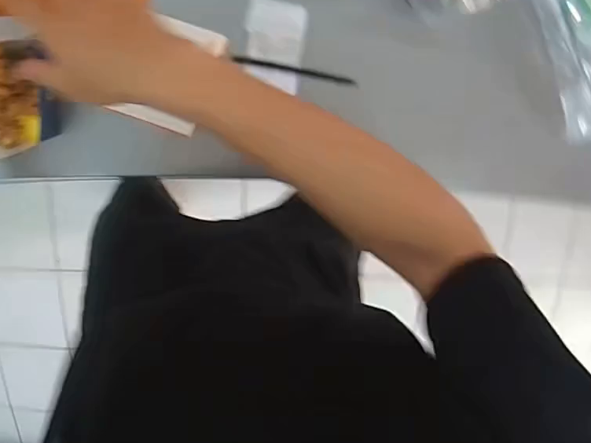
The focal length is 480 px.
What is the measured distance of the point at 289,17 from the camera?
488mm

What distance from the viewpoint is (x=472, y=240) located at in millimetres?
335

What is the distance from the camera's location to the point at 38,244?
4.574ft

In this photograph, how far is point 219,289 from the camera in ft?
1.70
